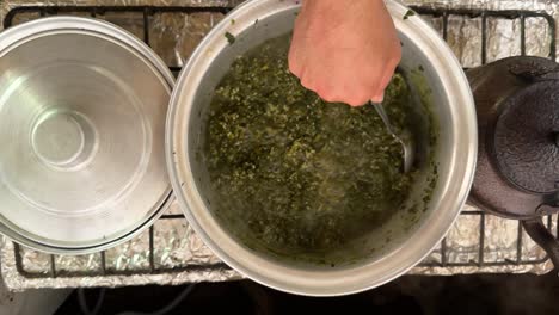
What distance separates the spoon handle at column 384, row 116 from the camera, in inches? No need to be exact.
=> approximately 31 in
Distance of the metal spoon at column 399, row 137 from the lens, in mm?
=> approximately 818 mm
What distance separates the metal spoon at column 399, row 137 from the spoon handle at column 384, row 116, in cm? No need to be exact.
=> approximately 3 cm
